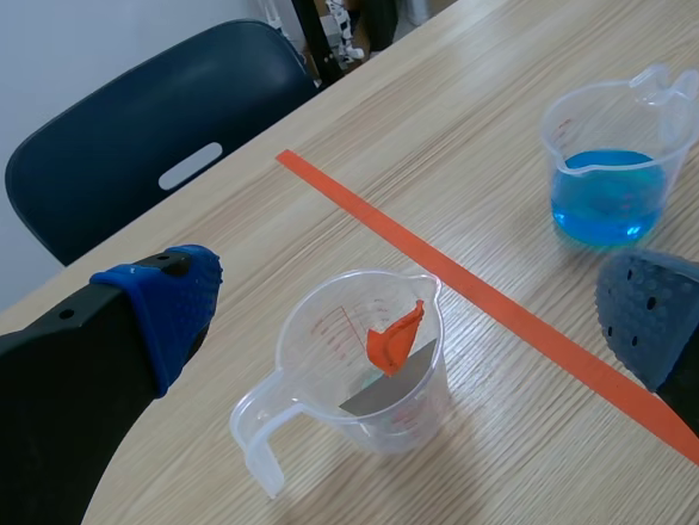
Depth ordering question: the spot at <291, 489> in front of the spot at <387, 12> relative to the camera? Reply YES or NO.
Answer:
YES
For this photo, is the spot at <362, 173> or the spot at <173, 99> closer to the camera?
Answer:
the spot at <362, 173>
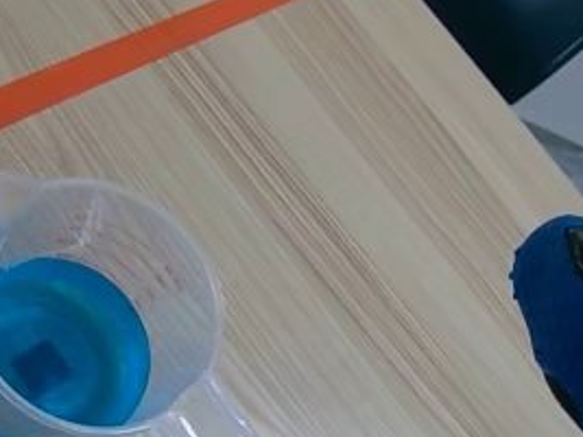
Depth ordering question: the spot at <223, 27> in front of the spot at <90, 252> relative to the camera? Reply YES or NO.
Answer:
NO
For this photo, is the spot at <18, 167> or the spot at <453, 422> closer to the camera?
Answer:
the spot at <18, 167>
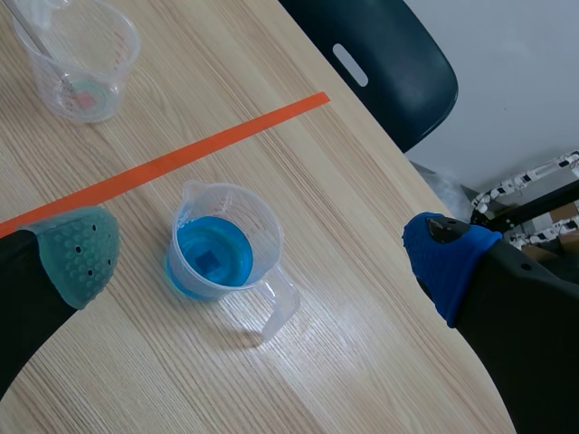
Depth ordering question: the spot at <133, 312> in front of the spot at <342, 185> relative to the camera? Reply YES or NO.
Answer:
YES
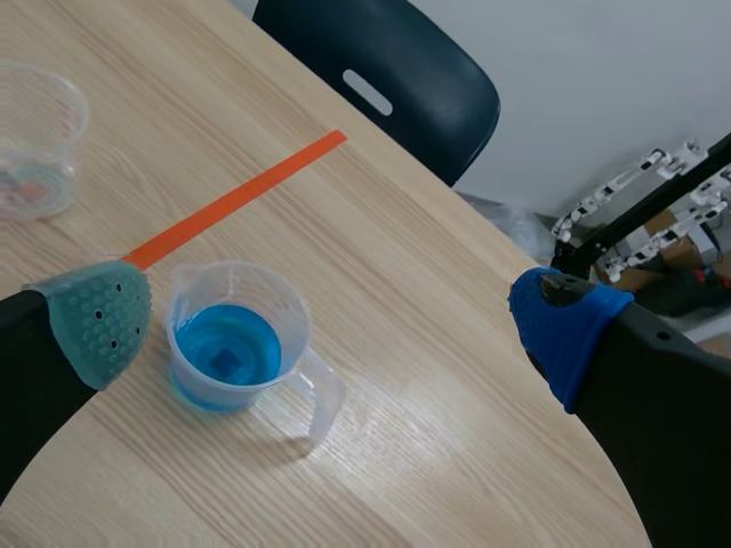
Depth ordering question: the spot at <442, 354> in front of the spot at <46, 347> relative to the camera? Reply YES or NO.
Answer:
NO
